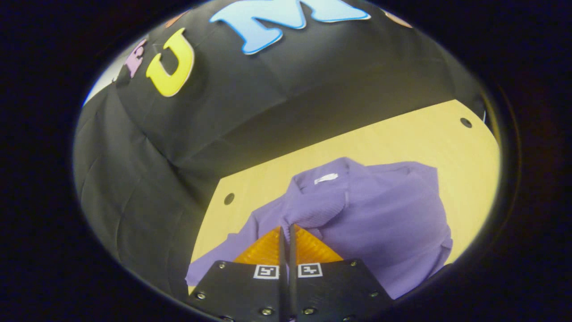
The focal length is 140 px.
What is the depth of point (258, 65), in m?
0.28
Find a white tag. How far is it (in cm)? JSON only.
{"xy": [326, 178], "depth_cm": 33.2}
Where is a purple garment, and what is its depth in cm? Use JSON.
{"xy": [384, 223], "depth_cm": 17.2}
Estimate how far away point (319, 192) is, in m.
0.32
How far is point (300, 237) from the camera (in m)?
0.11
